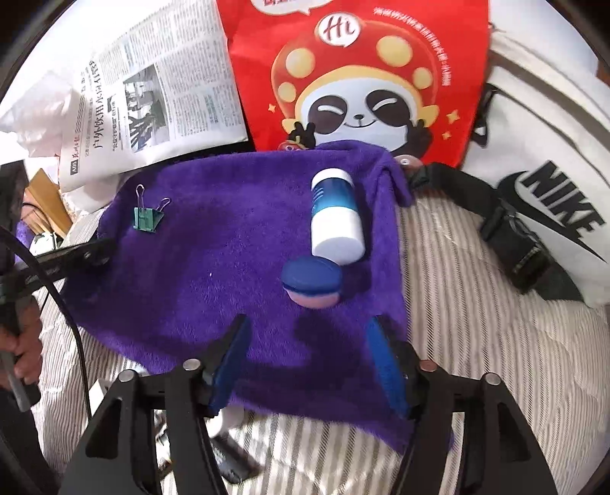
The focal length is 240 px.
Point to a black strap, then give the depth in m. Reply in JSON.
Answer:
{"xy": [507, 229], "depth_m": 0.144}

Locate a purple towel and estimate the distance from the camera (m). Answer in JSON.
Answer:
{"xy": [213, 274], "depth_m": 0.182}

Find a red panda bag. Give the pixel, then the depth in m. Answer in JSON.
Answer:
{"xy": [362, 76], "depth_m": 0.149}

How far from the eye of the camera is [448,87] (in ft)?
0.440

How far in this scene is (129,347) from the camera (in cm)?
11.7

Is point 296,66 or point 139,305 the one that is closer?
point 296,66

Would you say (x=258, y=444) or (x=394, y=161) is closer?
(x=258, y=444)

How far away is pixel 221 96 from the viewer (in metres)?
0.185

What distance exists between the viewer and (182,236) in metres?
0.211

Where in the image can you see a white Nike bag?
[553,171]

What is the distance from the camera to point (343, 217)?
15.5 centimetres

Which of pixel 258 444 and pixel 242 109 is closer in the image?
pixel 258 444

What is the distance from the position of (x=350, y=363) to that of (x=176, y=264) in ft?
0.560

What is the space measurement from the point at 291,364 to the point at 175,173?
0.824ft

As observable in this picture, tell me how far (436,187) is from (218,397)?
0.236 m

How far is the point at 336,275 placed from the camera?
134mm

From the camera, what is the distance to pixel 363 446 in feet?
0.347

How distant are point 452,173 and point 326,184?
0.439 ft

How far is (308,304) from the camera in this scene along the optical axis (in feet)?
0.492

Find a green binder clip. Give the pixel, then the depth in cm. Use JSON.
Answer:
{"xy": [146, 217], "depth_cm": 21.8}

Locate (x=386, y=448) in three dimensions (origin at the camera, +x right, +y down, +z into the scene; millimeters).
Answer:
(46, 116, 102)

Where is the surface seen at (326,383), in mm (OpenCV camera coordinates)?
(10, 77, 130)
